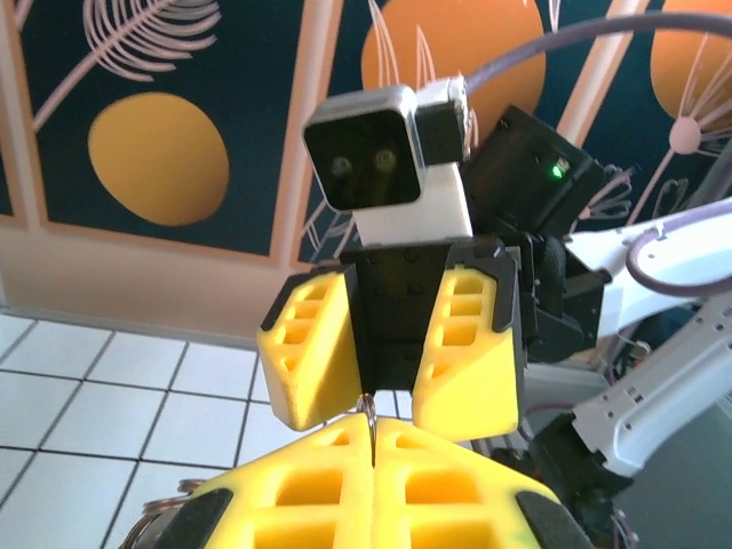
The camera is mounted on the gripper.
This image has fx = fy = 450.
point (127,122) depth estimate ... 22 inches
point (297,356) observed depth ... 6 inches
direct distance point (127,122)–point (42,371) ... 13 inches
point (111,54) distance from viewpoint ... 21 inches
point (42,371) camera distance ... 21 inches
camera-to-point (528,185) distance ... 9 inches
